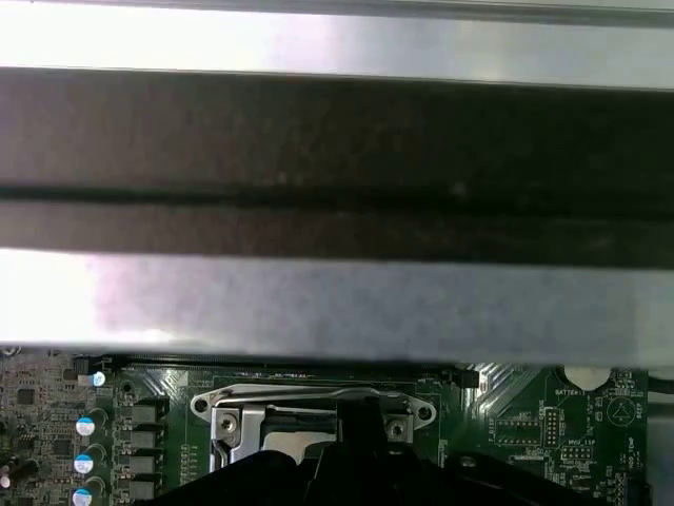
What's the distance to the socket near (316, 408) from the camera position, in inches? The depth is 6.8 in.
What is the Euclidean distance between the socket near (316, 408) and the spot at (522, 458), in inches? 3.6 in or so.
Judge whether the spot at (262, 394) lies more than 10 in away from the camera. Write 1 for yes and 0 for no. 0
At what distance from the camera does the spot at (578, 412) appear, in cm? Around 17.7 cm.
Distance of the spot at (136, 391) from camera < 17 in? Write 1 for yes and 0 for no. 1
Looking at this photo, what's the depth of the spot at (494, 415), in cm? 17.6 cm from the camera.
